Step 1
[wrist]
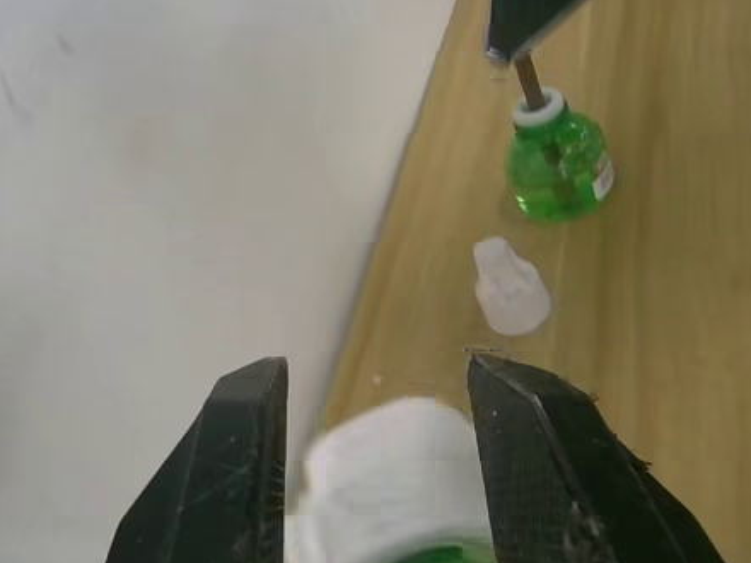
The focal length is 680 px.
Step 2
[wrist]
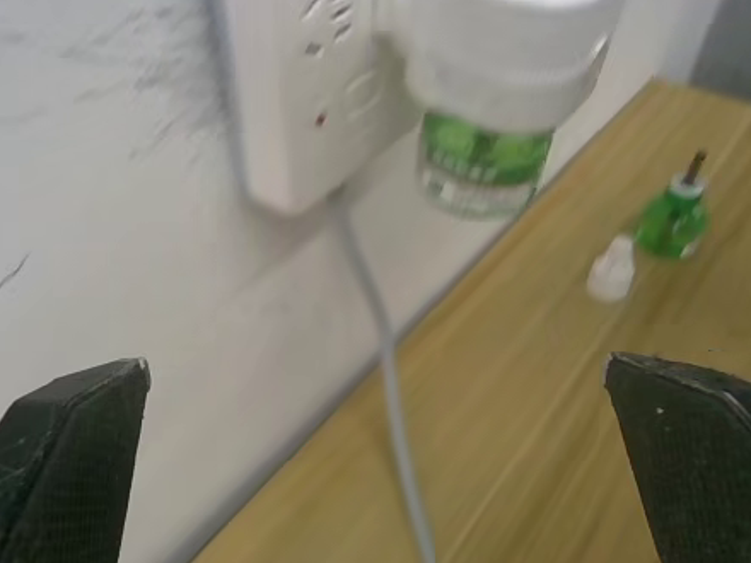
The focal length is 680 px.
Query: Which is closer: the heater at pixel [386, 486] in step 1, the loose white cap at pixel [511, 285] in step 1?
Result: heater
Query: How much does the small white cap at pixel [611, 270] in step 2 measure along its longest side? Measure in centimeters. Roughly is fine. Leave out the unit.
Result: 5
